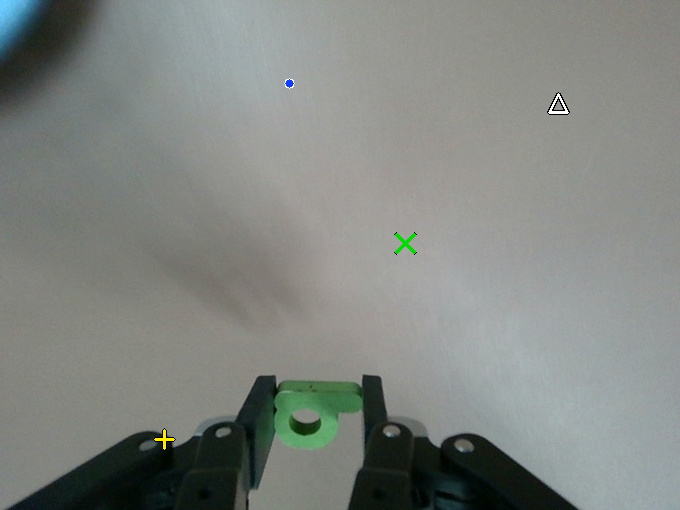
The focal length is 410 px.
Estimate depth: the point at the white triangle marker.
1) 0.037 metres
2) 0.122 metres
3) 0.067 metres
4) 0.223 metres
4
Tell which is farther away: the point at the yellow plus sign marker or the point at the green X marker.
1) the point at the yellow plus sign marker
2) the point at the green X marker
2
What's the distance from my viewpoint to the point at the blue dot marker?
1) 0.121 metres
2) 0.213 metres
2
